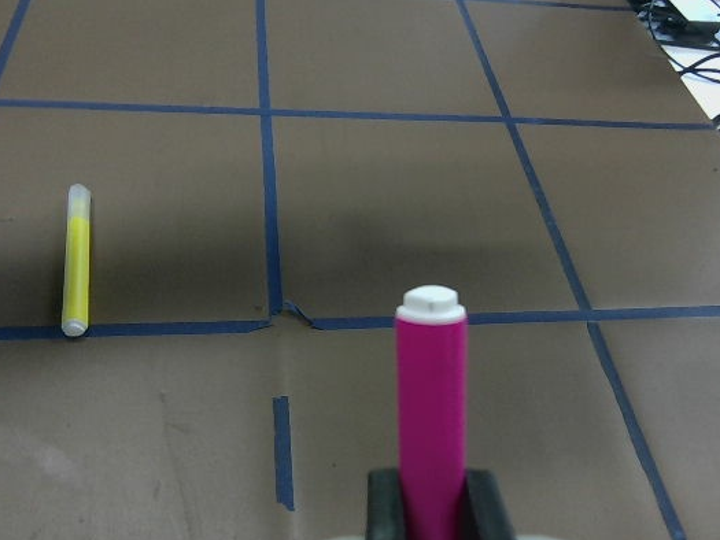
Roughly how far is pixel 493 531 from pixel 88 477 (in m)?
0.31

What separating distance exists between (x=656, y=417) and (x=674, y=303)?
11.3 cm

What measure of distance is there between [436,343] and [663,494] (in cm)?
34.5

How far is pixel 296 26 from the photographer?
696 millimetres

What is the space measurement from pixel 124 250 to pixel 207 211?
7.1cm

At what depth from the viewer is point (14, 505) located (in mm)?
356

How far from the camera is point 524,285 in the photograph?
0.50 m

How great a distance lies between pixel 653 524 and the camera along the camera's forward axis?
1.270ft

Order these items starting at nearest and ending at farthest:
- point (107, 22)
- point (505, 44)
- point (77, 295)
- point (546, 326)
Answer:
point (77, 295) < point (546, 326) < point (107, 22) < point (505, 44)

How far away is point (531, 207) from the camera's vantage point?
0.56 metres

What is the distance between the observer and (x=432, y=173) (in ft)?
1.87

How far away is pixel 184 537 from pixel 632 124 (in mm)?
577

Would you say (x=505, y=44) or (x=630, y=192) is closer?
(x=630, y=192)

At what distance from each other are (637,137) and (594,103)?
6.2 cm

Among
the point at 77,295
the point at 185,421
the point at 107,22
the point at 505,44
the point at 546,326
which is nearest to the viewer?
the point at 185,421

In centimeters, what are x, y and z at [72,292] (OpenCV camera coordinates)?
(-19.3, 1.5, 43.5)

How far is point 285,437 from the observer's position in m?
0.40

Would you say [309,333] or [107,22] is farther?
[107,22]

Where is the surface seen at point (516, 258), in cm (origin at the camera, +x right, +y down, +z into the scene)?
(12.9, -1.0, 51.7)

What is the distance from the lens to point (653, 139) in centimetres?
64.6

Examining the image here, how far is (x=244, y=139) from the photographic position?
0.57 m

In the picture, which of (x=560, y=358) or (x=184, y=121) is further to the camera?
(x=184, y=121)

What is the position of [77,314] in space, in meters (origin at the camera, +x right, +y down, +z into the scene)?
(-0.185, 0.029, 0.424)
